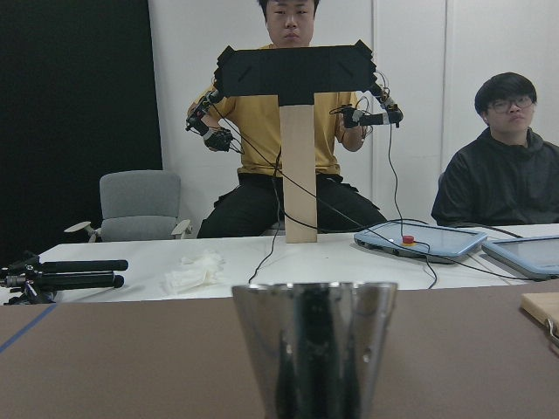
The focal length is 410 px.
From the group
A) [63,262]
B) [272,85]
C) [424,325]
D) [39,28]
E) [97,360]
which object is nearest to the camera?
[97,360]

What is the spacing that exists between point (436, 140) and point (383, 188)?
42.7 cm

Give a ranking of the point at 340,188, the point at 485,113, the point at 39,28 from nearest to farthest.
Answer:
the point at 340,188
the point at 485,113
the point at 39,28

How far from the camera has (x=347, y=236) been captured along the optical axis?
1237 mm

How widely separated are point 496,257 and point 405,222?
31.4 cm

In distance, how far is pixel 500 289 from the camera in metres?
0.57

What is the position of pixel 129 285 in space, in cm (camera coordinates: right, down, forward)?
(-34.2, 16.9, 92.4)

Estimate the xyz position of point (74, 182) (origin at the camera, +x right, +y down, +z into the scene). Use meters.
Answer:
(-1.150, -0.162, 2.274)

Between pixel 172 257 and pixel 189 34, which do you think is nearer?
pixel 172 257

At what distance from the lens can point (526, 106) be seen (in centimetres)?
146.9

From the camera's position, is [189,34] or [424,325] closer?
[424,325]

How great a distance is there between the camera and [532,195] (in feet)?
4.94

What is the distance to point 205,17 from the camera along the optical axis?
2246 millimetres

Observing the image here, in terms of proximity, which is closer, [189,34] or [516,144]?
[516,144]

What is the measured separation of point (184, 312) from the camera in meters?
0.55

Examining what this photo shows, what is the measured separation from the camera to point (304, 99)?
111.7 cm

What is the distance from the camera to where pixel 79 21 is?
213.6 cm

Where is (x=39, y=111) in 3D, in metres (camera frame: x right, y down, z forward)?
(-1.303, -0.546, 2.197)

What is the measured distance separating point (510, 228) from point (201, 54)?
1809mm

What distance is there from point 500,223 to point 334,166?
0.66 m

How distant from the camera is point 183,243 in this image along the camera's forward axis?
1246 millimetres

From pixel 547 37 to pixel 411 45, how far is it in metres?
0.81

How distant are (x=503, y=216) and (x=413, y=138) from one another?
1.04m
